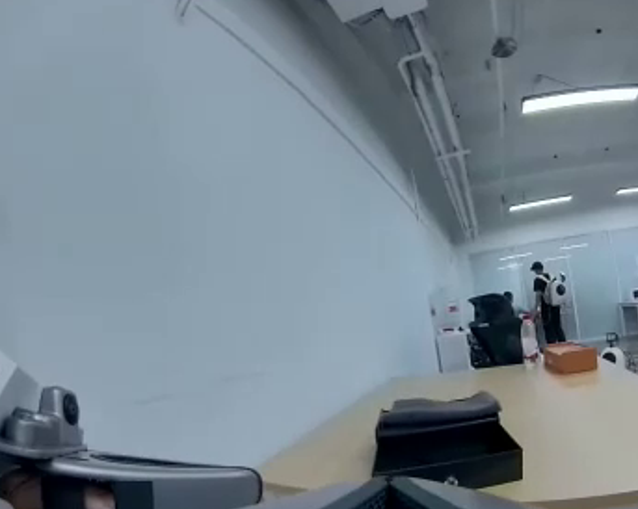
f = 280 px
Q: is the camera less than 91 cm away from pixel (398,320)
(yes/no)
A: no
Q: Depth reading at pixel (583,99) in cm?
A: ~187 cm
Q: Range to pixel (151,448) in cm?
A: ~44 cm
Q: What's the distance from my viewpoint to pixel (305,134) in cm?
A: ~130 cm
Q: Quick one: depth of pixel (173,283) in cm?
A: ~62 cm
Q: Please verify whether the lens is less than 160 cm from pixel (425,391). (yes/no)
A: yes
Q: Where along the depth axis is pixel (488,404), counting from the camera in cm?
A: ~40 cm
